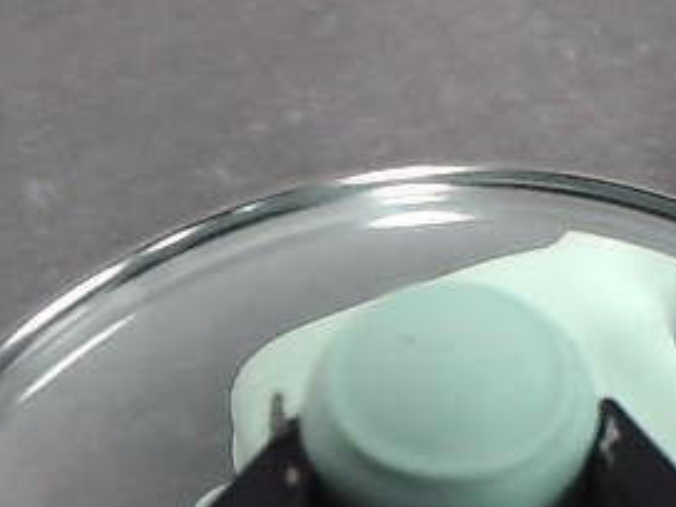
distance camera to point [234, 381] (inches) = 7
farther object (point [108, 95] | point [127, 259]) = point [108, 95]
viewer distance to point [155, 383] (inches) = 7
point [652, 461] depth (inches) = 4
closer one (point [65, 232], point [426, 239]) = point [426, 239]
